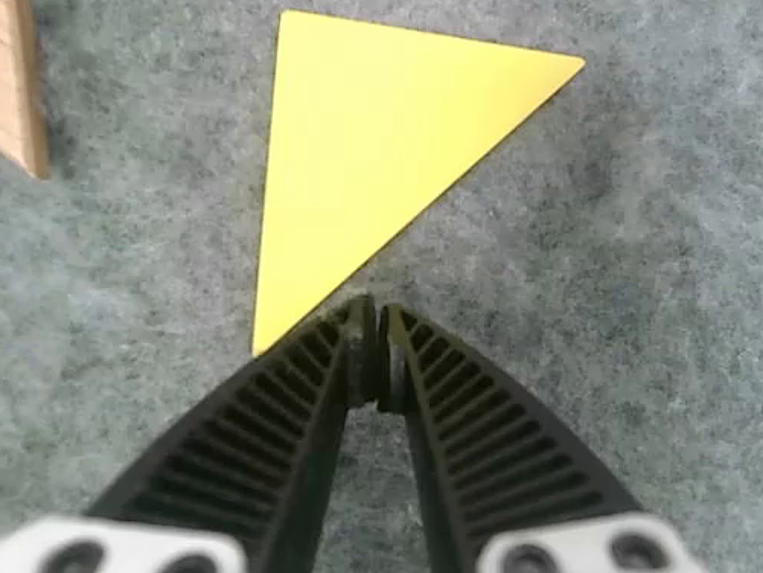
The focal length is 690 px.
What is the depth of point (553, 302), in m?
0.152
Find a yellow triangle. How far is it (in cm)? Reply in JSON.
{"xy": [384, 113], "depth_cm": 14.7}
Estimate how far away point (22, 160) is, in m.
0.127
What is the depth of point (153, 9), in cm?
13.6
